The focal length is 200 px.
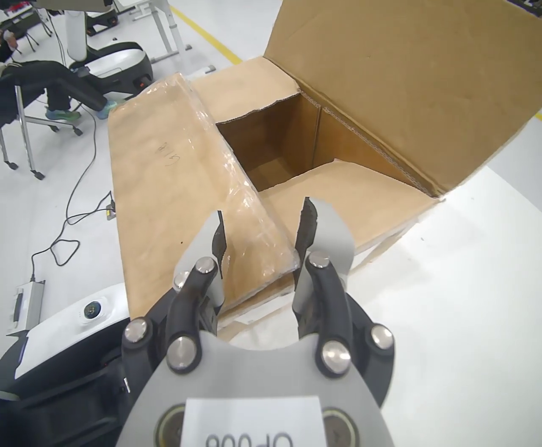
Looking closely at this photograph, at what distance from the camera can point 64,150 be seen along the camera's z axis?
5.052ft

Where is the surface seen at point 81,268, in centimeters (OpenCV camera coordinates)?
(-96.6, 27.3, 103.8)

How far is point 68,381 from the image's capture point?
0.494m

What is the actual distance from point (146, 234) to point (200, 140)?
10.2 centimetres

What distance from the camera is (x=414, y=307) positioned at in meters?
0.250

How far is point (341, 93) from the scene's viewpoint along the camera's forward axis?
20.1cm

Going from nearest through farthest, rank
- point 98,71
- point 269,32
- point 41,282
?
1. point 41,282
2. point 98,71
3. point 269,32

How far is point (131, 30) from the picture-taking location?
8.719 ft

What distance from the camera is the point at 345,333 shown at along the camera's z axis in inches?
2.48

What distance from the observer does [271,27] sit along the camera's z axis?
2.136 metres

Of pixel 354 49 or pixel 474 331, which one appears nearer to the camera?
pixel 354 49

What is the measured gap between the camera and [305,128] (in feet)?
0.862

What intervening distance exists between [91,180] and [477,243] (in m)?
1.856

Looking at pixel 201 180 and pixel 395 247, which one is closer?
pixel 201 180

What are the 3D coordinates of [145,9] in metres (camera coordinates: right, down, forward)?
(-1.955, -3.437, 3.060)

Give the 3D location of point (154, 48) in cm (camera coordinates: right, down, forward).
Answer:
(-122.3, -189.3, 216.8)

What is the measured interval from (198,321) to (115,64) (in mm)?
2189

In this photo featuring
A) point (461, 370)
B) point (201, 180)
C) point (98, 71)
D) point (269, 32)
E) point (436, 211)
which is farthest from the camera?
point (269, 32)

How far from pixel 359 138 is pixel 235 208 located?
0.458ft

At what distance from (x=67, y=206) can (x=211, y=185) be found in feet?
5.293

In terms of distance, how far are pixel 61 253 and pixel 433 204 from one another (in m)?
1.585

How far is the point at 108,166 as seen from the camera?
1388mm

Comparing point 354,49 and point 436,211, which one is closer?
point 354,49
